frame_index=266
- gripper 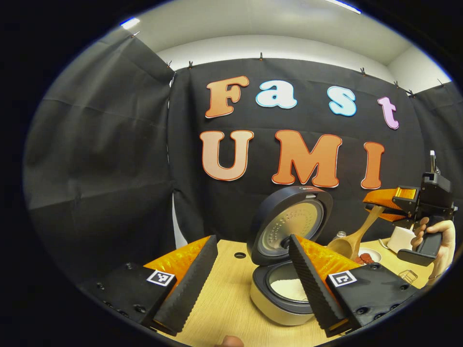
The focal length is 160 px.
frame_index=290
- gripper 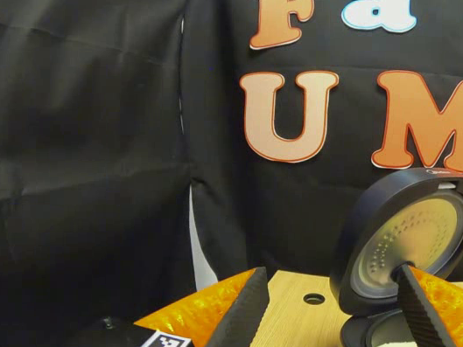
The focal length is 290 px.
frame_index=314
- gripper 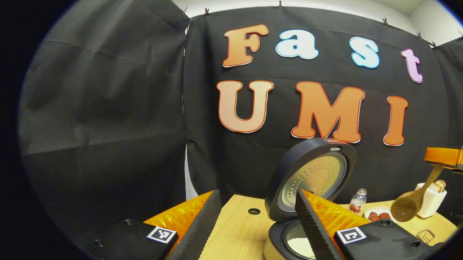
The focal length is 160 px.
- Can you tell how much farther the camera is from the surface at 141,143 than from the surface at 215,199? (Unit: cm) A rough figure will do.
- 53 cm
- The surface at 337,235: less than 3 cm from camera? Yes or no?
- no
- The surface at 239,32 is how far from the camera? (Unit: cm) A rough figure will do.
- 80 cm
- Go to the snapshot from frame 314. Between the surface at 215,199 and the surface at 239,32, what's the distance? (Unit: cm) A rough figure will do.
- 99 cm
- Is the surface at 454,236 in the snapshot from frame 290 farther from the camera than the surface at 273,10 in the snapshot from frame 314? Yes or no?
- no
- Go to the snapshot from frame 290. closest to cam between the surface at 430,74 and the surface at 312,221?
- the surface at 430,74
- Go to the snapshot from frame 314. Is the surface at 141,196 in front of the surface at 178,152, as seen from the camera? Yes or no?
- yes
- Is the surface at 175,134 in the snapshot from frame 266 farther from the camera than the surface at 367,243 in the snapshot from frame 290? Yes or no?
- yes
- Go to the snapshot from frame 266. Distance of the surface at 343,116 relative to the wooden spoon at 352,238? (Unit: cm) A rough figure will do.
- 76 cm
